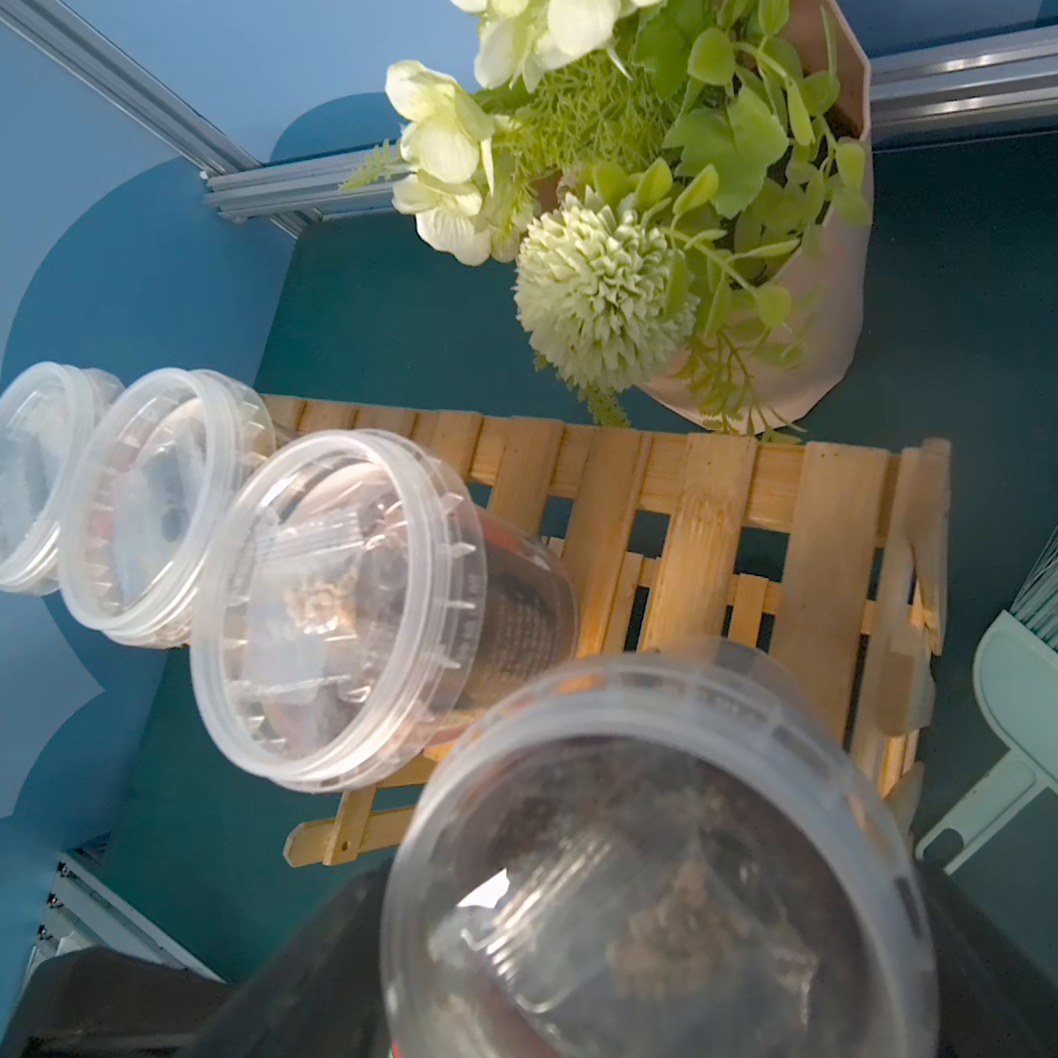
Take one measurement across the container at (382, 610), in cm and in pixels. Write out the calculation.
Real size ≈ 7.1 cm
Opposite edges: (200, 709), (486, 511)
Apparent size = √((486 − 200)² + (709 − 511)²) = 348 px
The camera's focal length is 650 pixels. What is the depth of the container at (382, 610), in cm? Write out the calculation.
Depth = focal length × real size / apparent size = 650 × 7.1 / 348 = 13.3 cm
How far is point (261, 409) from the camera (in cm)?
17.0
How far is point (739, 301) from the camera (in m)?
0.25
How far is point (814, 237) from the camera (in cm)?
26.7
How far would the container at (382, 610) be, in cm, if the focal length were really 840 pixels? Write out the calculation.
Depth = focal length × real size / apparent size = 840 × 7.1 / 348 = 17.1 cm
